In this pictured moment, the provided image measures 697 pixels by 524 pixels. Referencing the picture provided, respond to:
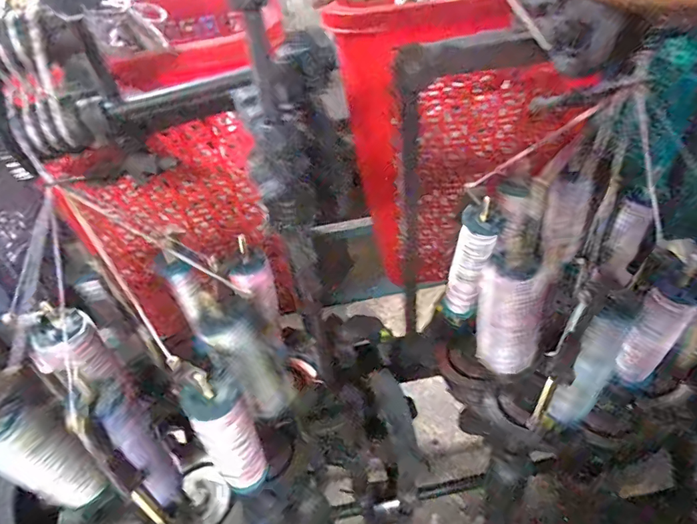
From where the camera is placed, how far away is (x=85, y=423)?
0.370 m

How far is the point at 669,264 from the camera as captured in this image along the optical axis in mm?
416

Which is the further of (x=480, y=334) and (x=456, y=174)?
(x=456, y=174)

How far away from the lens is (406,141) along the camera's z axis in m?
0.662

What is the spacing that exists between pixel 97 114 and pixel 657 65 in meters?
0.438

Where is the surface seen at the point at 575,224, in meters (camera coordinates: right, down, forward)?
(0.293, -0.048, 0.594)

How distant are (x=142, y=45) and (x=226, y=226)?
10.35 inches

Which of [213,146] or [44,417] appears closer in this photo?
[44,417]

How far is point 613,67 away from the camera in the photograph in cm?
39.3

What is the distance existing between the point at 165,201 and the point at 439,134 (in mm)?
384

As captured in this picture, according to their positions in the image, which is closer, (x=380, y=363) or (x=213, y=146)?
(x=213, y=146)

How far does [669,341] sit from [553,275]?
12.8 cm

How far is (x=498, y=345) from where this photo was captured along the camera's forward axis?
19.40 inches

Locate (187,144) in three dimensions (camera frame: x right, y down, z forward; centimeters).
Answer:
(-20.5, -14.9, 58.6)

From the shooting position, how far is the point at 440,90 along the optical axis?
0.596 m

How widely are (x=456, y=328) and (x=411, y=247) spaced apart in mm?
213

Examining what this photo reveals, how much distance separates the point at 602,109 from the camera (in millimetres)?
398

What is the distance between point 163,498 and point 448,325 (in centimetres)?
39.9

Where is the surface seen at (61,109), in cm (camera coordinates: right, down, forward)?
(-21.0, -11.1, 33.8)

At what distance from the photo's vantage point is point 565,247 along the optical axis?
2.070ft

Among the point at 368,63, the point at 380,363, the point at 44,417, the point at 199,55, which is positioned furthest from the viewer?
the point at 380,363

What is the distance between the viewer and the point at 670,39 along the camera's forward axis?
1.104 ft

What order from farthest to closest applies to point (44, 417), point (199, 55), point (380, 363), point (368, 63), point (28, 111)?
point (380, 363)
point (368, 63)
point (199, 55)
point (44, 417)
point (28, 111)
